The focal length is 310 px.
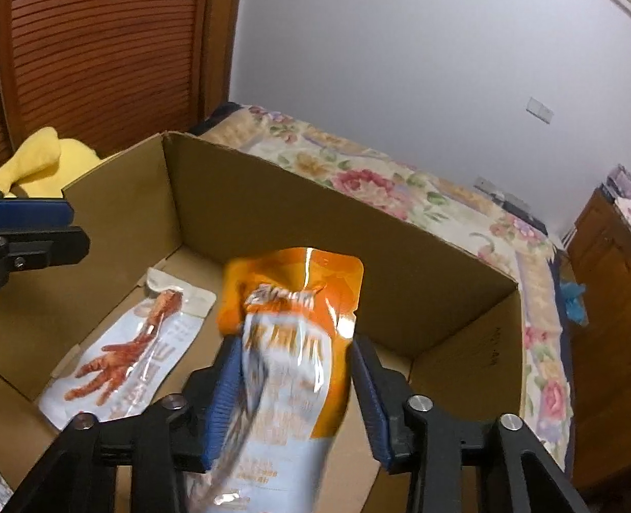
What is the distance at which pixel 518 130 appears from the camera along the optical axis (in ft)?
4.74

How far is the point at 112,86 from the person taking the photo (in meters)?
0.66

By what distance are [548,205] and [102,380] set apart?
88.08 inches

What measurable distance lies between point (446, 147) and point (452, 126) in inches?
5.64

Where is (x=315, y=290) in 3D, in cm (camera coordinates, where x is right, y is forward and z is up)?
(0.0, 12.4, -1.3)

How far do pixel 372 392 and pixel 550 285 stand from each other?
1124 mm

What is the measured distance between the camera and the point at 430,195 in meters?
1.07

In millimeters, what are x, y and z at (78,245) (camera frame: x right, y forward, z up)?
(-111, 117, 6)

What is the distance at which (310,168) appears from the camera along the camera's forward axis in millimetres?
1016

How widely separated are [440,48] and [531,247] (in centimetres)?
117.3

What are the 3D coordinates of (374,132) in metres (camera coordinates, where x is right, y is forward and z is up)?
(0.380, 1.861, 0.782)

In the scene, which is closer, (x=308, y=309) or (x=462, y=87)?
(x=308, y=309)

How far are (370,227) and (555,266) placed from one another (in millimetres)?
1165

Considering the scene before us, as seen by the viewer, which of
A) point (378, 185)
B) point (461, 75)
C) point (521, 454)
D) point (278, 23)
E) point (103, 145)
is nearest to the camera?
point (521, 454)

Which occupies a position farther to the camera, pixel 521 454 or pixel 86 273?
pixel 86 273

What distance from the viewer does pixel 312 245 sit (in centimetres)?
23.9

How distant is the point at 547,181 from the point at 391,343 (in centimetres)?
194.9

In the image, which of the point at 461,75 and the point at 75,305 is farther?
the point at 461,75

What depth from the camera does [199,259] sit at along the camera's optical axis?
298 mm

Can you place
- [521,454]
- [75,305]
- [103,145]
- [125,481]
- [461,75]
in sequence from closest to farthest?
[521,454], [125,481], [75,305], [103,145], [461,75]

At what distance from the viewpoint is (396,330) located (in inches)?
10.03

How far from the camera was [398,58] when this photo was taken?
1.49m

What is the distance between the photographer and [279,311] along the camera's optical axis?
116 mm
